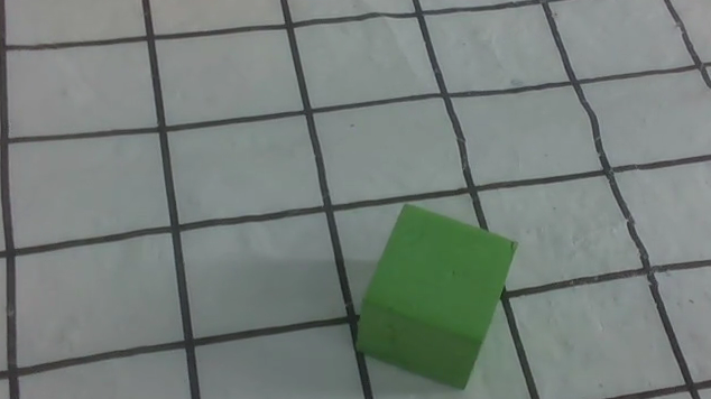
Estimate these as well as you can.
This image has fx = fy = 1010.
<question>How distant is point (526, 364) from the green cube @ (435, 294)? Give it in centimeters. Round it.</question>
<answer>About 5 centimeters.</answer>
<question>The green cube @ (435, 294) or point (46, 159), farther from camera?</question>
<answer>Point (46, 159).</answer>
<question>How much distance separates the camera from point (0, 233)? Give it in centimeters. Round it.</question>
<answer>About 31 centimeters.</answer>
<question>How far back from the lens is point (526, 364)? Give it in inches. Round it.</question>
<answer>About 12 inches.</answer>
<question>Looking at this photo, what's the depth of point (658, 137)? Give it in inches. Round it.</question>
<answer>About 14 inches.</answer>
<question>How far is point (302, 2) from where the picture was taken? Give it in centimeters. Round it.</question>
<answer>About 37 centimeters.</answer>
